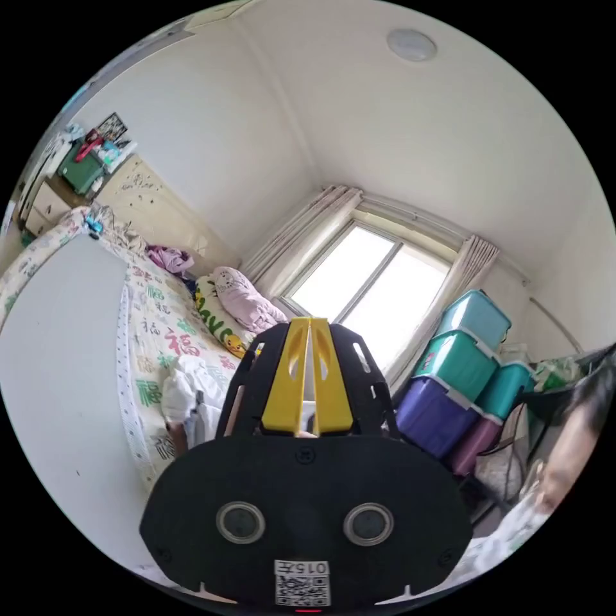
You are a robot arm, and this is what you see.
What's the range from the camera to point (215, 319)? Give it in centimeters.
Roughly 127.9 cm
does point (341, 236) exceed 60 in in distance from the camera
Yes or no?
Yes
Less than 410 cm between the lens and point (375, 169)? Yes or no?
Yes
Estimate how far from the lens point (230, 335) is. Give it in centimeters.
Roughly 120.6 cm
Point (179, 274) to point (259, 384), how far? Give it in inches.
Roughly 79.9 in
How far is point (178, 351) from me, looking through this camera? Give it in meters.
Roughly 0.724 m
